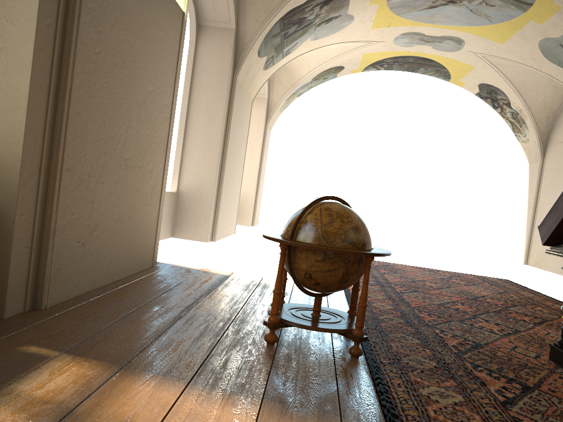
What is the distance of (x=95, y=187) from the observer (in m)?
5.36

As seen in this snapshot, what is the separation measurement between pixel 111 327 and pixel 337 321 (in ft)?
6.90

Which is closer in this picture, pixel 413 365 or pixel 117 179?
pixel 413 365

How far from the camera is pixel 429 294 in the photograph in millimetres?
8555

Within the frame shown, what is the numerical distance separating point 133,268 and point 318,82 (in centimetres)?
1598

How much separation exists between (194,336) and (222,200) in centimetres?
854

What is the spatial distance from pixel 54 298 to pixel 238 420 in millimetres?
2769

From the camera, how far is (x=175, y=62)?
7.47m

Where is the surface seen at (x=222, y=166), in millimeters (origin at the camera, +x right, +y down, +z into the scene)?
(-1484, -1369, 12352)

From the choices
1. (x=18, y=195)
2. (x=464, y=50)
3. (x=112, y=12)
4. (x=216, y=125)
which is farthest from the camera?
(x=464, y=50)

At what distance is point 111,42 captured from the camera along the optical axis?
5271mm

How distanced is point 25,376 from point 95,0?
11.8ft

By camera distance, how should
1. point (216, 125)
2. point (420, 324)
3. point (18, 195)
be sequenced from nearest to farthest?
1. point (18, 195)
2. point (420, 324)
3. point (216, 125)

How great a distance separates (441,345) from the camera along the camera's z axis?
17.0ft

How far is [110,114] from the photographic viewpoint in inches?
216

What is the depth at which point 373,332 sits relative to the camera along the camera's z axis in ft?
17.5

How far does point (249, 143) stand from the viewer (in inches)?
778

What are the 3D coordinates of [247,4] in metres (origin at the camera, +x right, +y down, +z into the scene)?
(-0.80, -5.15, 11.58)

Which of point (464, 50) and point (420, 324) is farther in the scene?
point (464, 50)

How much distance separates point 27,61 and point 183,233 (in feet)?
26.7

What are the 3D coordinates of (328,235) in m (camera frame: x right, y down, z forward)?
(0.42, 0.13, 4.40)

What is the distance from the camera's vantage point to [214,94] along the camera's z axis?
11.9 meters

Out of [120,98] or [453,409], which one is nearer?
[453,409]
